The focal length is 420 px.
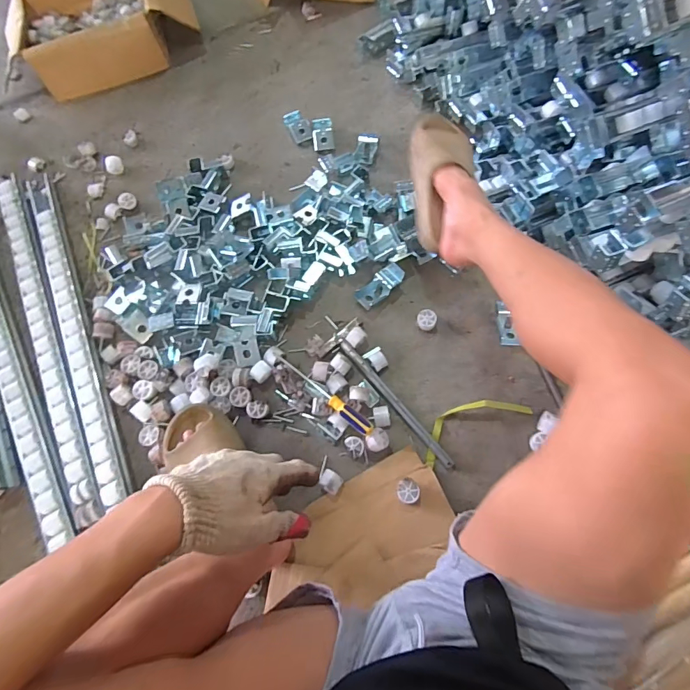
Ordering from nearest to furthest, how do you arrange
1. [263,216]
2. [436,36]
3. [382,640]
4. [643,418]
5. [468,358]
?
1. [643,418]
2. [382,640]
3. [468,358]
4. [263,216]
5. [436,36]

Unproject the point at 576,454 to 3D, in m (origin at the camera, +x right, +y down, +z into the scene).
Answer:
(0.213, 0.097, 0.393)

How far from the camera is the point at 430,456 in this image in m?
0.735

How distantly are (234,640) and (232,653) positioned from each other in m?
0.017

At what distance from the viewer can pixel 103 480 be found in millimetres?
736

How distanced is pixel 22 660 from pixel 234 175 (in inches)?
35.83

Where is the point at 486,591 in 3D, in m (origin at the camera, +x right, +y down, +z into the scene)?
(0.143, 0.243, 0.448)

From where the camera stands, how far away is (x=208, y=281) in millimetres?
851

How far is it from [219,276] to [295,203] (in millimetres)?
239

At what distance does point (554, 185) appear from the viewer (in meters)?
0.701

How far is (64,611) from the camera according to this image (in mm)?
293

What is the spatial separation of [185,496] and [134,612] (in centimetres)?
12.0

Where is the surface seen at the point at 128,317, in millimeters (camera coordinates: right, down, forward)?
(-423, -60, 846)

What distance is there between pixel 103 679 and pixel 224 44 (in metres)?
1.365

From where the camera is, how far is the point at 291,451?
76.3 centimetres

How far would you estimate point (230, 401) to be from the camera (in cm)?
77.6

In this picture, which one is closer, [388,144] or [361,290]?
[361,290]

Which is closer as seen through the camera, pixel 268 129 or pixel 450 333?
pixel 450 333

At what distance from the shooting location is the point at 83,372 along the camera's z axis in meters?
0.800

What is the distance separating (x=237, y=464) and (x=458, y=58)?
0.981 m

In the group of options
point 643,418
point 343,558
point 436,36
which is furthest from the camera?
point 436,36

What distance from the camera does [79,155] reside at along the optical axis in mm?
1004

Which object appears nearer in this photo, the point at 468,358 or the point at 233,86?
the point at 468,358
